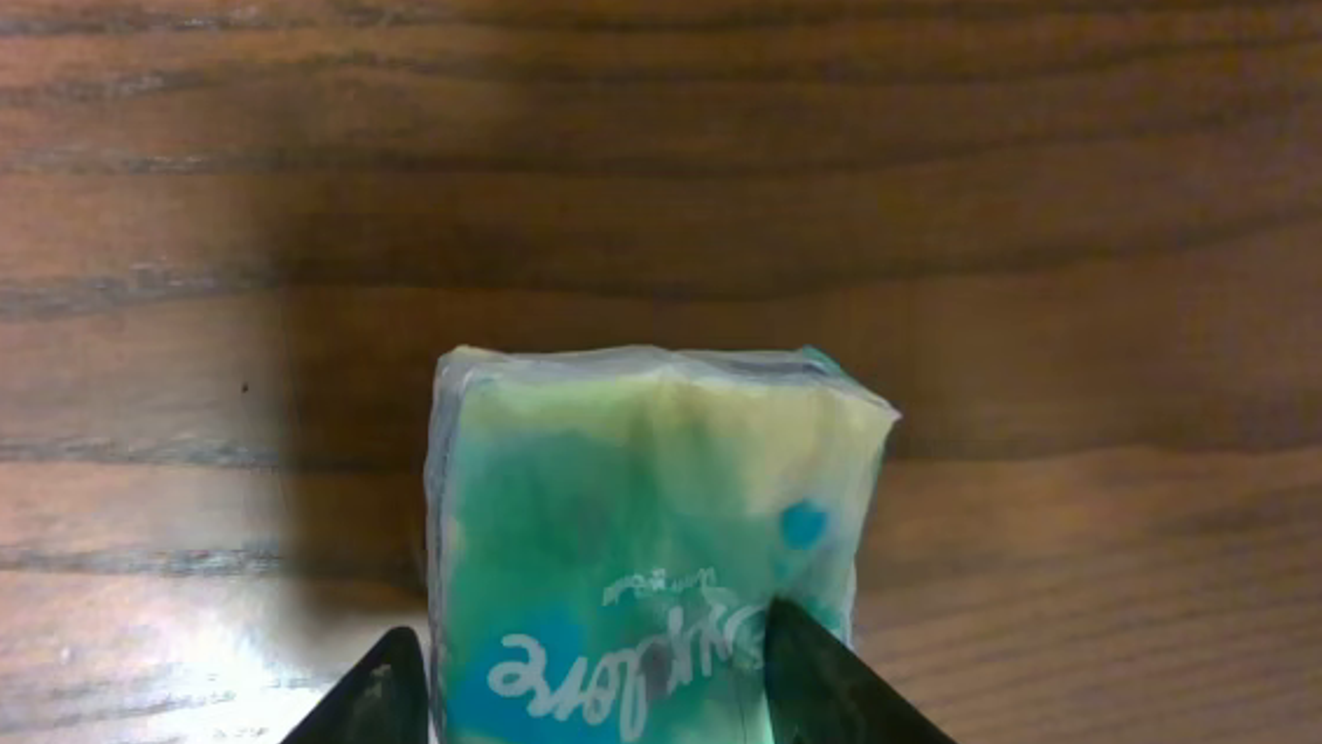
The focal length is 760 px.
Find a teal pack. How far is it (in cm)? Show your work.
Pixel: (653, 476)
Endpoints: (429, 588), (852, 588)
Size in pixels = 852 - 429 = 423 px
Physical size ≈ 5.2 cm
Distance from the camera = focal length * physical size / size in pixels = 760 * 5.2 / 423 = 9.3 cm
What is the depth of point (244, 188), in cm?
9.4
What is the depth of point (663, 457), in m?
0.086
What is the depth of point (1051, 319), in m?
0.117
